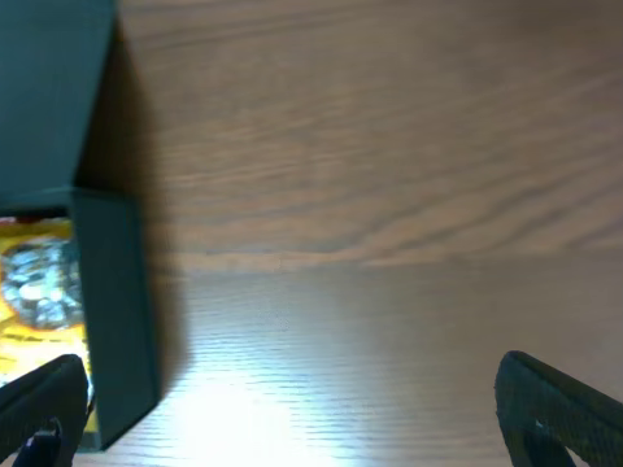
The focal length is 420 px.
(1) What is the distance between the camera and pixel (505, 149) (meters)?
Solution: 0.311 m
(2) So how far is pixel (505, 149) from pixel (27, 354) (meters)?
Solution: 0.379 m
(3) In this image, which is closer: pixel (24, 38) or pixel (517, 18)?
Solution: pixel (517, 18)
(4) Depth to pixel (410, 291), please. Answer in meters.
Solution: 0.322 m
(5) Q: distance between pixel (24, 38) and pixel (317, 299) (meters)?
Solution: 0.345 m
(6) How far is pixel (517, 18) away from pixel (512, 109) (meters)?
Solution: 0.065 m
